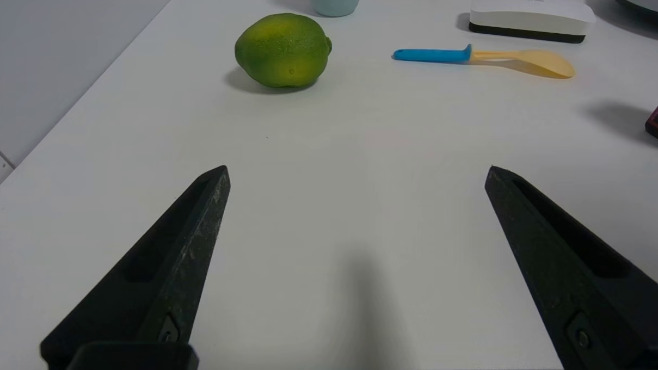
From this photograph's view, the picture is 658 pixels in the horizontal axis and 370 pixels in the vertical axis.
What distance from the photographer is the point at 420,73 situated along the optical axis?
35.5 cm

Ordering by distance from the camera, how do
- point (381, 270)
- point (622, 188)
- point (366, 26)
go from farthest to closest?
point (366, 26)
point (622, 188)
point (381, 270)

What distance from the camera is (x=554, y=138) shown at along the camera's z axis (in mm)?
281

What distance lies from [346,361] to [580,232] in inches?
5.05

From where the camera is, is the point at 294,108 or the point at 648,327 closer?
the point at 648,327

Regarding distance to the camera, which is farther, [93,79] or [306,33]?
[93,79]

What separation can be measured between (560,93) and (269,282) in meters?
0.308

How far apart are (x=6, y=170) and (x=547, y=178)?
1.369 feet

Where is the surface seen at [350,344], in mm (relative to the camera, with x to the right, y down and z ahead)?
(11, 81, 180)

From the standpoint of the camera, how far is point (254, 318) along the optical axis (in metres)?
0.191

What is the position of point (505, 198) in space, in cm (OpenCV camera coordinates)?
(5.5, 0.4, 10.9)

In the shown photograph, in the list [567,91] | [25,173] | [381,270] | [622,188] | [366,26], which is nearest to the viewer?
[381,270]

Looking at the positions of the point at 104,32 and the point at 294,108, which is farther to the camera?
the point at 104,32

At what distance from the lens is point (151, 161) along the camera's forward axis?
280 millimetres

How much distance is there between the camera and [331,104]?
1.062 ft

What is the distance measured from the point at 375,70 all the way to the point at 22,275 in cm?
33.0

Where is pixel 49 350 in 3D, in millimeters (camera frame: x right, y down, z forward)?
(-49, 29, 60)

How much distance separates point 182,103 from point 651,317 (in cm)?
35.3

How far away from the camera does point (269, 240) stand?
22.6 cm

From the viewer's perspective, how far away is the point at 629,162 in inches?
10.22

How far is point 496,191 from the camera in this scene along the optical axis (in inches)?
4.55

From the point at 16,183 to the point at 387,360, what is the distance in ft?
0.994

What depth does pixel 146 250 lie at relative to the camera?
82mm
